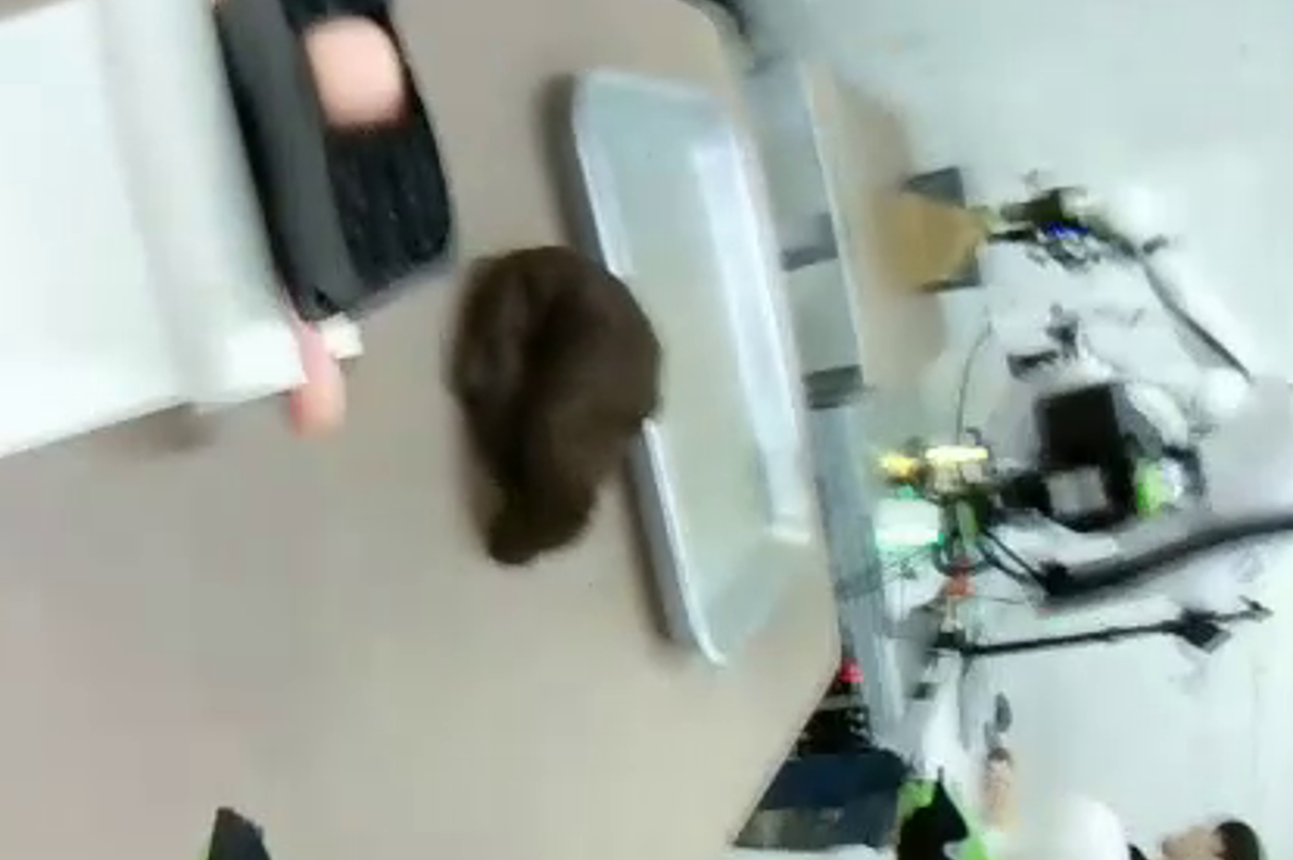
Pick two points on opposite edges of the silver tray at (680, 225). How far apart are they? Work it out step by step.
Physical size ≈ 36.6 cm
Opposite edges: (649, 78), (756, 629)
Size in the image = sqrt((756 - 649)^2 + (629 - 78)^2) = 561 px
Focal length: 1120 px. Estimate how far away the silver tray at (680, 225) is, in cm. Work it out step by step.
Depth = focal length * physical size / size in the image = 1120 * 36.6 / 561 = 73.1 cm
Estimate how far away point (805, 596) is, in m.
0.920
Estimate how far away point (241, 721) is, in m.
0.346
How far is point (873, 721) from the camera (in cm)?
205.4
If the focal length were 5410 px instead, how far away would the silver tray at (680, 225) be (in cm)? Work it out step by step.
Depth = focal length * physical size / size in the image = 5410 * 36.6 / 561 = 353.0 cm
